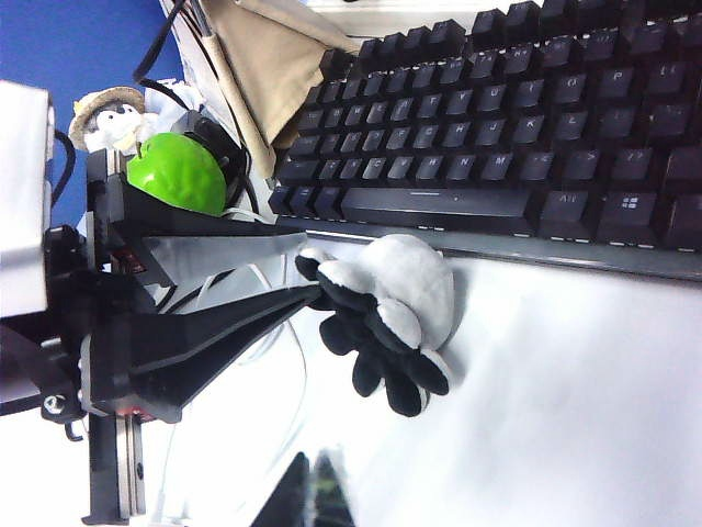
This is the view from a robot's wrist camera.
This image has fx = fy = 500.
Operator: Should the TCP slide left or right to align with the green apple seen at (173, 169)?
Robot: Left for the green apple seen at (173, 169).
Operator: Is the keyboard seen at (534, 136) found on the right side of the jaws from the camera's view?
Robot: yep
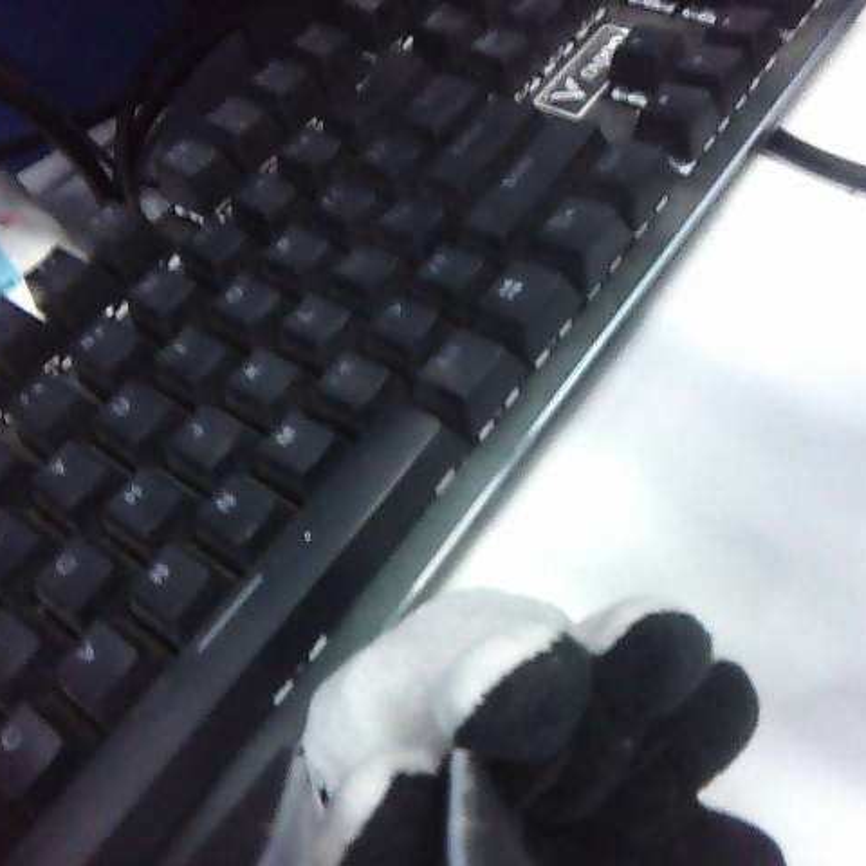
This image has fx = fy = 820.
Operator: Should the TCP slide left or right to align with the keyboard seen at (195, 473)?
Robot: Left for the keyboard seen at (195, 473).
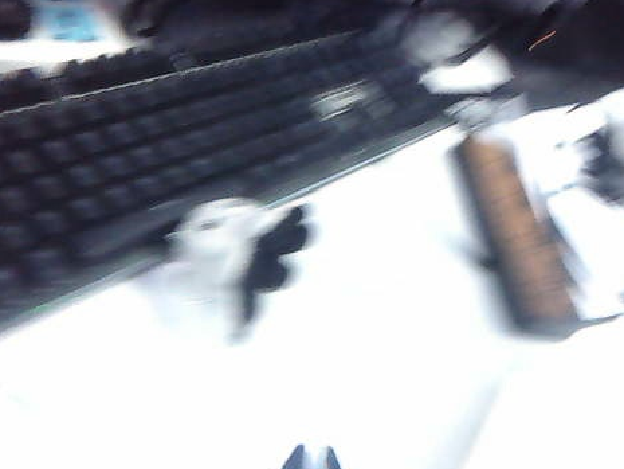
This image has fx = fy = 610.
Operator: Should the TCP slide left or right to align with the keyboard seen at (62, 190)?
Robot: Left for the keyboard seen at (62, 190).
